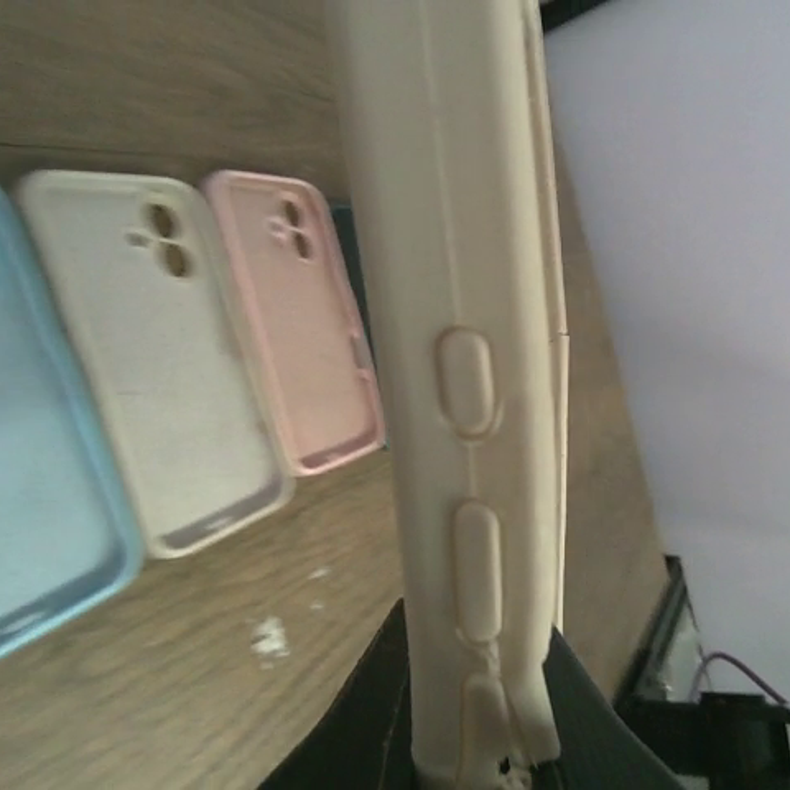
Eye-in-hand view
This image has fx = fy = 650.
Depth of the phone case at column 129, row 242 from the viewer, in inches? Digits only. 10.3
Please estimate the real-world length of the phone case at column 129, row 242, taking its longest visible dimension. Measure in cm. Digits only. 15.4
